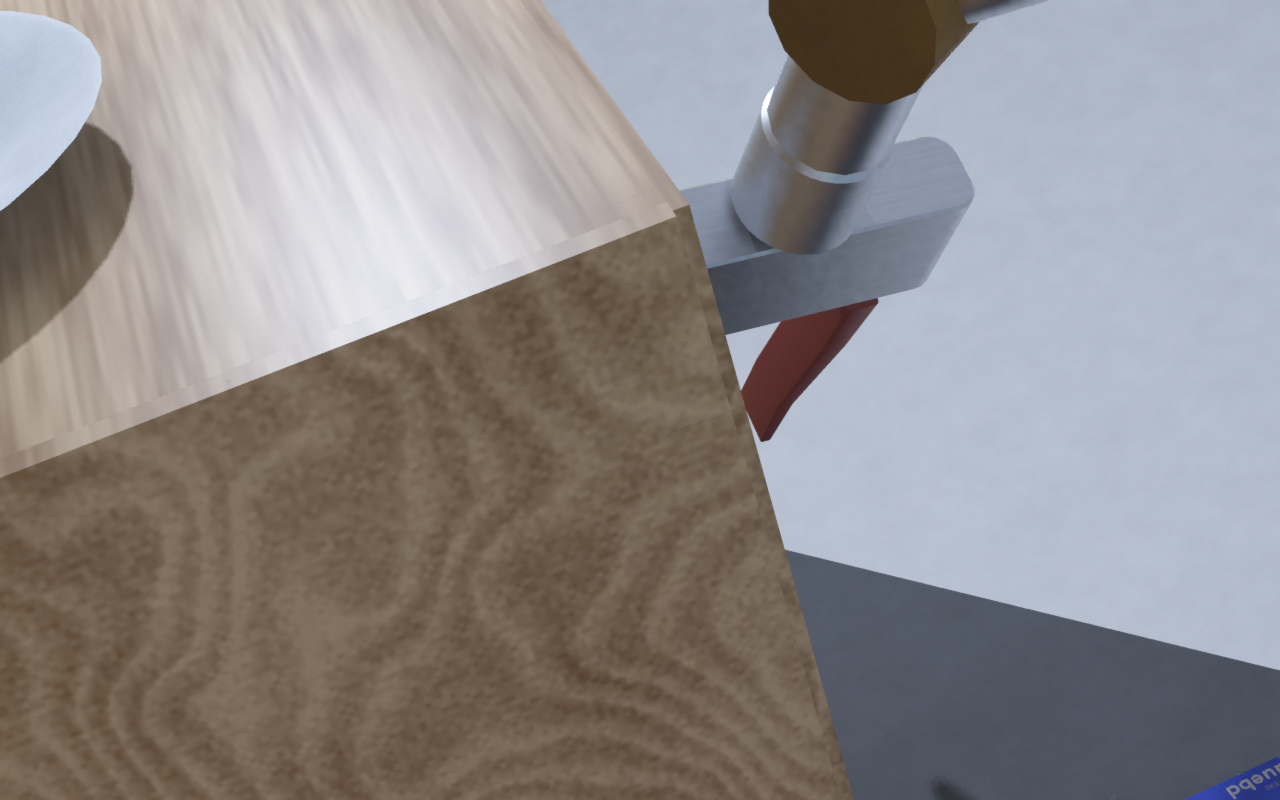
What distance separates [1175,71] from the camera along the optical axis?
105.79 inches

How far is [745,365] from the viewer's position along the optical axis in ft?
7.940

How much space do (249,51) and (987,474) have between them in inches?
67.71

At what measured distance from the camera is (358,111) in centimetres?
47.5

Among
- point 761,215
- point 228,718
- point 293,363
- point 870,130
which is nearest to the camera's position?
point 293,363

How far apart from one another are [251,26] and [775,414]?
0.354 metres

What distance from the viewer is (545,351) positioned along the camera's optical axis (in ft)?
1.356

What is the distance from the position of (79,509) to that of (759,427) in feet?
1.553

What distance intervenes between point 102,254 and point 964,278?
2.053m

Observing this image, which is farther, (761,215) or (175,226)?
(761,215)

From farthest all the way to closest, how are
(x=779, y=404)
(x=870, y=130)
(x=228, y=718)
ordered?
(x=779, y=404), (x=870, y=130), (x=228, y=718)

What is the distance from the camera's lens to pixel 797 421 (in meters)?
2.316

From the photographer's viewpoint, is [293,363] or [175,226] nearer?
[293,363]

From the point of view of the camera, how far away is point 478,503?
42.6 cm

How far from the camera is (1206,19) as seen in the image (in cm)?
276.8

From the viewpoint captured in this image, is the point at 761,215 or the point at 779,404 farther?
the point at 779,404

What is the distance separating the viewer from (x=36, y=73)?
1.647 ft

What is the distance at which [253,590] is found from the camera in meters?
0.421

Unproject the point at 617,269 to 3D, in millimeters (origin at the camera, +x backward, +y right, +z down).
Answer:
(-409, -4, -24)

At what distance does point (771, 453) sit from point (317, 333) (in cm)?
188.9

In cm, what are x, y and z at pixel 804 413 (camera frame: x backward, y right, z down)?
(-232.4, 17.2, 1.4)

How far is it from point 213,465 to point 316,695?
2.32 inches

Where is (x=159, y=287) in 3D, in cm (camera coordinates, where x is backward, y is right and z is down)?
(-43.5, -9.4, -2.2)
